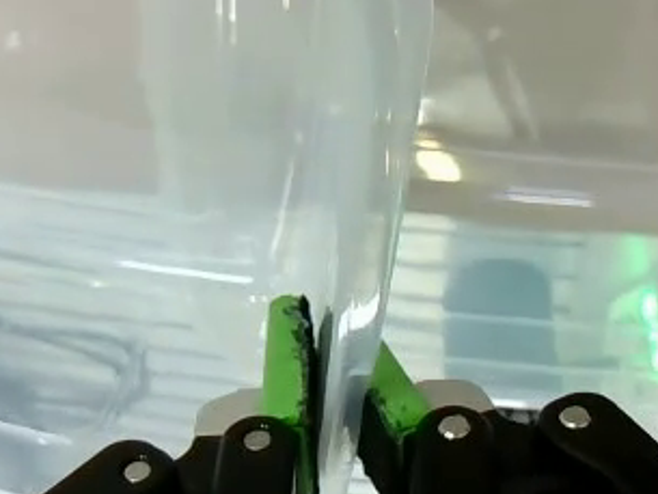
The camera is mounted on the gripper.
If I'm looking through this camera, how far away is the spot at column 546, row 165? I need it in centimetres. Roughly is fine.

Maybe 34 centimetres.

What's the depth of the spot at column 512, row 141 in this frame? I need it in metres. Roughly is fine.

Approximately 0.33 metres.

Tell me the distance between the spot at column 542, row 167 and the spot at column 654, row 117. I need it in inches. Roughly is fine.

Roughly 2 inches in a straight line.

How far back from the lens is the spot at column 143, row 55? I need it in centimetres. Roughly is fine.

30 centimetres, roughly.

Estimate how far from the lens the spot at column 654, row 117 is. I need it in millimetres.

The camera is 315 millimetres from the spot at column 654, row 117.

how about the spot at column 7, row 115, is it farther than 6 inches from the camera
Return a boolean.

true

